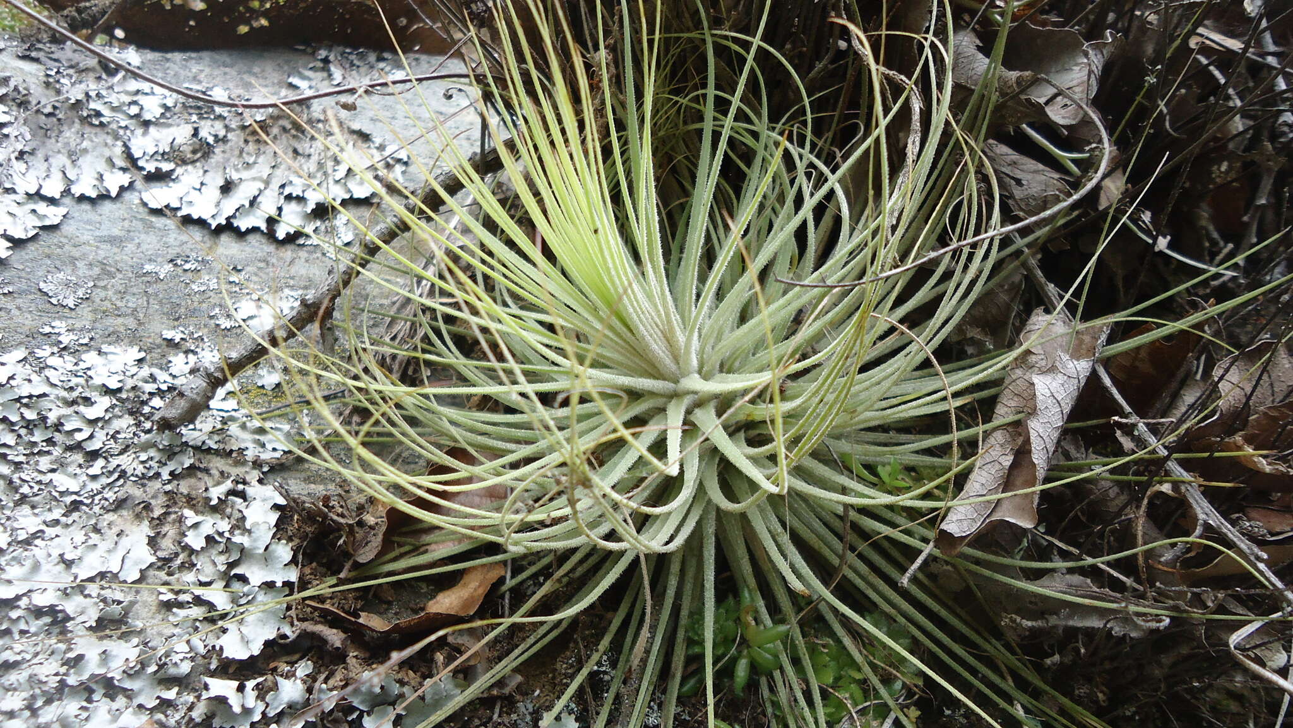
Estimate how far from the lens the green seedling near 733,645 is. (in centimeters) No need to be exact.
21 cm
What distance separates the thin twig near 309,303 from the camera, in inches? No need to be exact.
10 in
